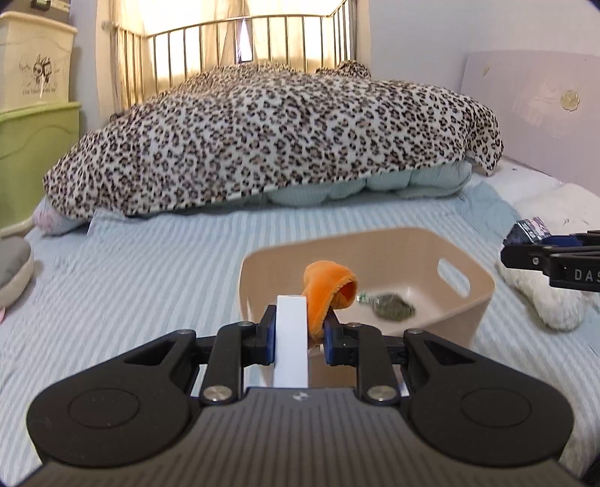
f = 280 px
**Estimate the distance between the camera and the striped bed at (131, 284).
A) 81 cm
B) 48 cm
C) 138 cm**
B) 48 cm

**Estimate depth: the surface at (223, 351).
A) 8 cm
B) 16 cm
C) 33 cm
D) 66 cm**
A) 8 cm

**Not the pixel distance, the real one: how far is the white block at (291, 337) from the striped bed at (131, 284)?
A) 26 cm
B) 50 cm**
B) 50 cm

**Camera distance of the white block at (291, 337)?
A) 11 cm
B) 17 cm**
A) 11 cm

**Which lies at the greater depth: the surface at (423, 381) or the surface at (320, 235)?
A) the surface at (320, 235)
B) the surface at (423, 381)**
A) the surface at (320, 235)

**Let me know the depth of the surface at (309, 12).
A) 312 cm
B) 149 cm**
B) 149 cm

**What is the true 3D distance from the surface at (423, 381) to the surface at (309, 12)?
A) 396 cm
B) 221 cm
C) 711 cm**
B) 221 cm

